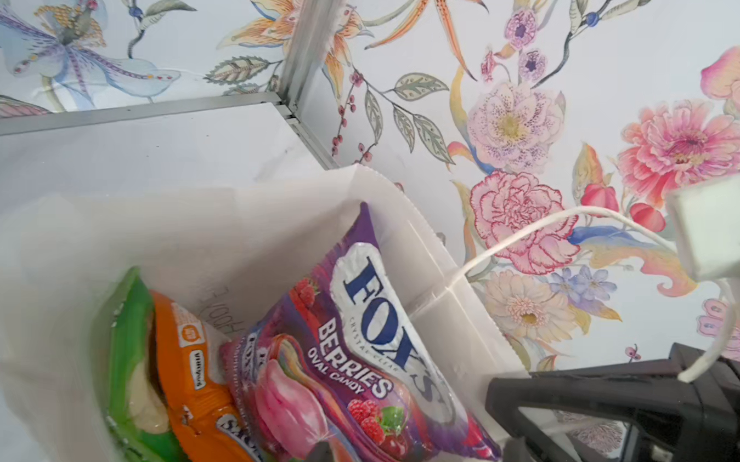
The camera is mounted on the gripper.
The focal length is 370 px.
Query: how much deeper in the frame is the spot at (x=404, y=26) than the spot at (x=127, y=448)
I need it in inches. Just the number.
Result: 13.9
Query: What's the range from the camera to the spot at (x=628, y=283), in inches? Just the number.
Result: 16.2
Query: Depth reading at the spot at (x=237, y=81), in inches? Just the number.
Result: 24.6
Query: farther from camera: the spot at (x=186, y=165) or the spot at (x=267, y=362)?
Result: spot at (x=186, y=165)
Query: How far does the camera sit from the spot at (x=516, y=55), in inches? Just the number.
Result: 16.9
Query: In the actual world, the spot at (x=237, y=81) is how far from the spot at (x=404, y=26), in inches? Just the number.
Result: 10.9
